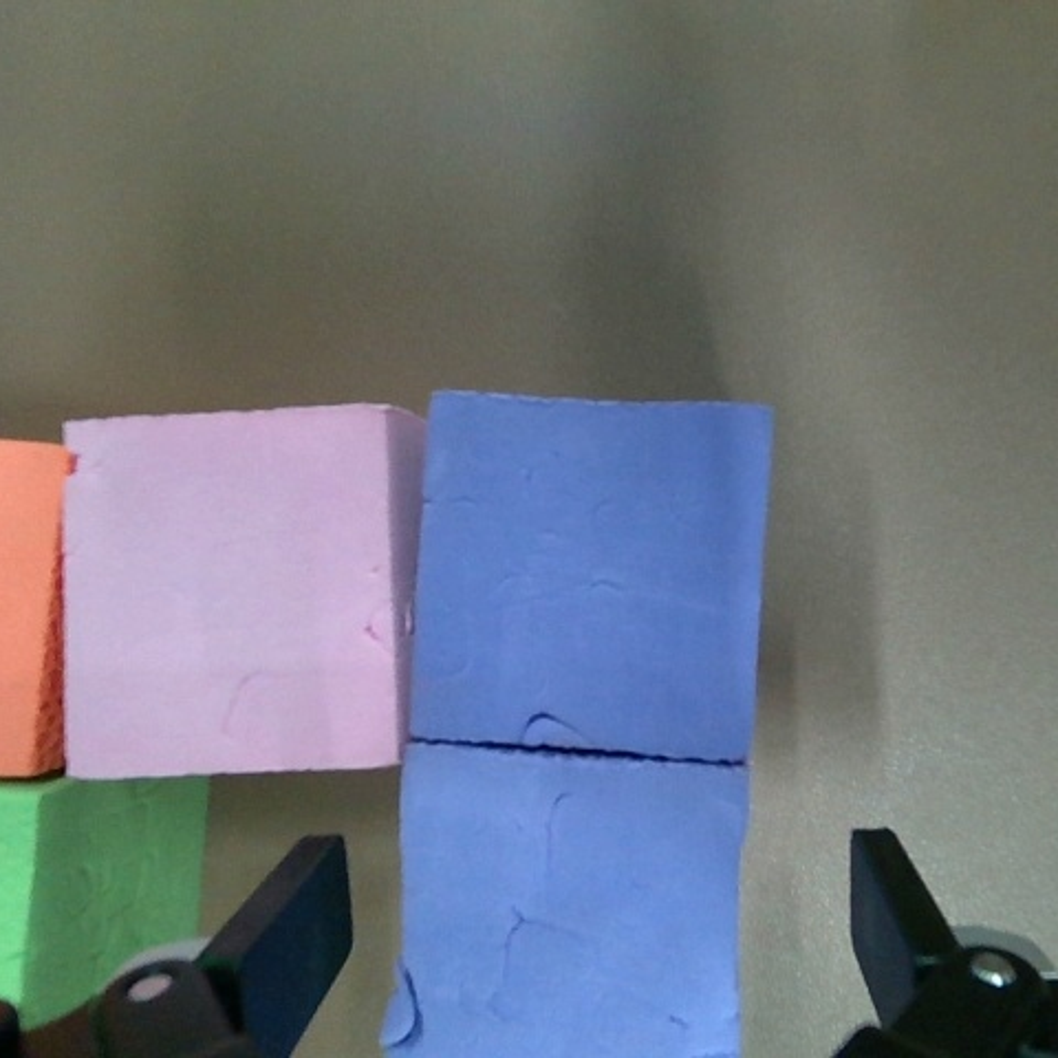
Operator: Pushing the lilac cube at column 239, row 589 in a straight line until it touches the orange cube at column 3, row 607: which way does the lilac cube at column 239, row 589 travel in the camera's view, left or right?
Robot: left
Operator: To help someone find the lilac cube at column 239, row 589, should I tell them to look left of the orange cube at column 3, row 607 in the image?
Robot: no
Operator: Scanning upward from the bottom edge of the image, which of the lilac cube at column 239, row 589 or the green cube at column 80, row 891 do you hit last?
Robot: the lilac cube
